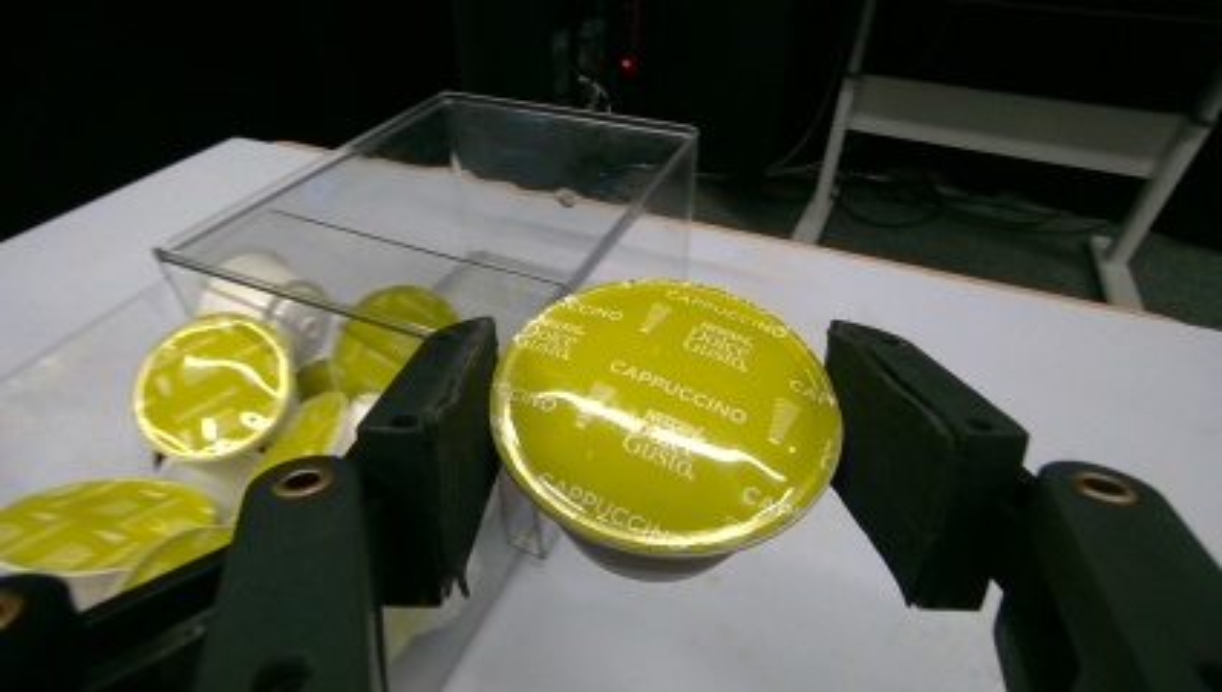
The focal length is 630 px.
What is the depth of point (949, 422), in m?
0.069
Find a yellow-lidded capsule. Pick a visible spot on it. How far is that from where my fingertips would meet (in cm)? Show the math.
Where the fingertips would meet: pixel (659, 382), depth ≈ 11.2 cm
Yellow-lidded capsule: pixel (667, 396), depth ≈ 8.3 cm
Ahead = object depth − fingertip depth = 8.3 − 11.2 = -2.9 cm
Right of the fingertips ≈ -0.1 cm
Down from the fingertips ≈ 0.0 cm
Straight-line distance = √(ahead² + right² + down²) = √((-2.9)² + (-0.1)² + 0.0²) = 2.9 cm
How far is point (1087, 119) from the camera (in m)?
1.455
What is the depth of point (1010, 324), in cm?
37.3
